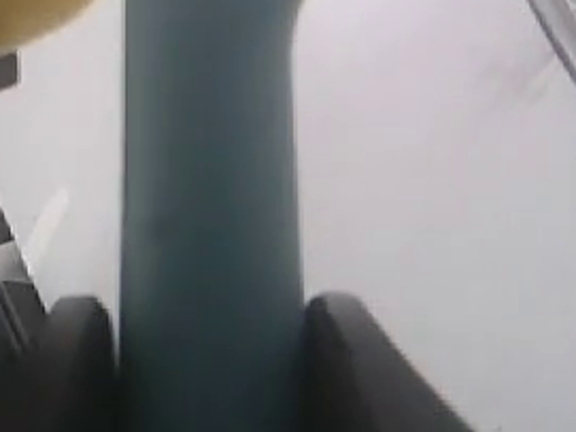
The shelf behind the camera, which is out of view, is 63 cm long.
Identify whichever of point (407,173) and point (134,167) lies farther from the camera.
point (407,173)

From this vantage point, how far off is point (519,333) (mm)?
304

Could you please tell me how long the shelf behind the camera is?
The shelf is 63 cm long.

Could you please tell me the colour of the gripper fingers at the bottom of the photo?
They are black or very dark grey.

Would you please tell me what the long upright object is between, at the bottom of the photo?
The two gripper fingers.

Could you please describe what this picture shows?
A blurry close-up shows a long dark teal object between two dark gripper fingers, with a pale, whitish surface behind it.

Am I right that point (443,103) is closer to the camera than the point at (215,275), or not? (Y/N)
N.

